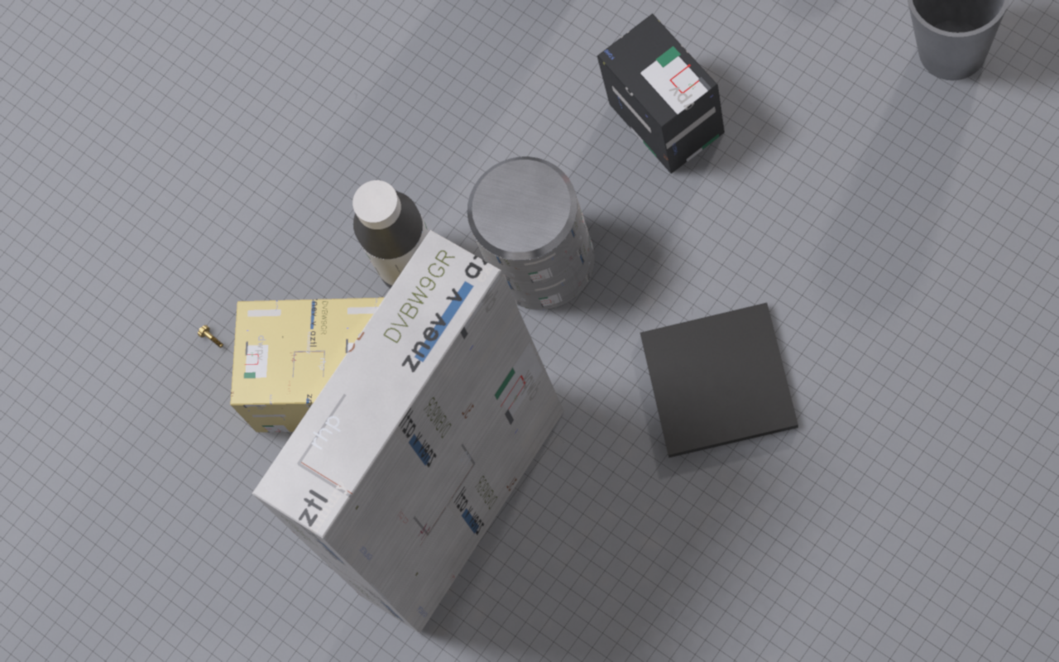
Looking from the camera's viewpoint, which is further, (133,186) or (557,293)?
(133,186)

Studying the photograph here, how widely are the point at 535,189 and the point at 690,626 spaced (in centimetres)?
30.9

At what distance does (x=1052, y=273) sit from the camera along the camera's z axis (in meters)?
1.492

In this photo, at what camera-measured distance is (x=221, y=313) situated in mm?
1571

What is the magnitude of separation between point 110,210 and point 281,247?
13.6 cm

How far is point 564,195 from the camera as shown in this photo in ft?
4.732

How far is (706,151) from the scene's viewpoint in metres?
1.557

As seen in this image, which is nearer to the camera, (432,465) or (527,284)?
(432,465)

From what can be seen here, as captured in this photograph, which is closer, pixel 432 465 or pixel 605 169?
pixel 432 465

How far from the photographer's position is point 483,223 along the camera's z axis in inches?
56.85

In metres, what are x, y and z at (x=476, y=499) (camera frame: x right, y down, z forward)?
(-0.035, 0.110, 1.430)

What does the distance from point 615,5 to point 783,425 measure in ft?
1.138

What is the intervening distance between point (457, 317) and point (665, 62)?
33.9 cm

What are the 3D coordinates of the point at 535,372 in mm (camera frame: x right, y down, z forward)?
(4, 27, 1404)

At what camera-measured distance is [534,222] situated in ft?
4.722

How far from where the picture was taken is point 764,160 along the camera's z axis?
5.080ft

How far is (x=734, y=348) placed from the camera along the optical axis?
1.499 meters

